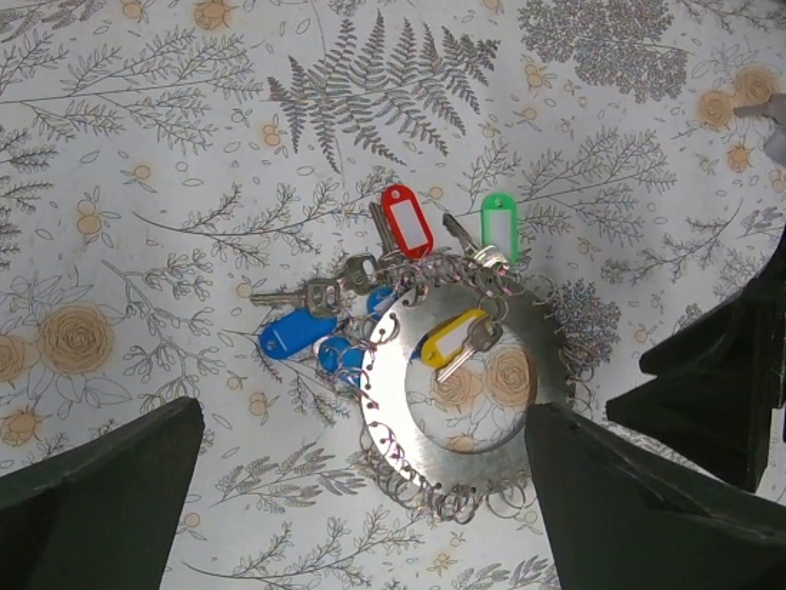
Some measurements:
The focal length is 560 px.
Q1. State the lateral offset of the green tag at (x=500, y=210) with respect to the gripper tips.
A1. Right by 8.5 centimetres.

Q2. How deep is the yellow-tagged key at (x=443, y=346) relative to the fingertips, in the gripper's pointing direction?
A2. 13.5 centimetres.

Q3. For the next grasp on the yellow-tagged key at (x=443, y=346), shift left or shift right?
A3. Right.

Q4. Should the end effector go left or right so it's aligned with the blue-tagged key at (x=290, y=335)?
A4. Left.

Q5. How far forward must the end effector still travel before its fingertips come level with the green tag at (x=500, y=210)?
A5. 21.2 centimetres.

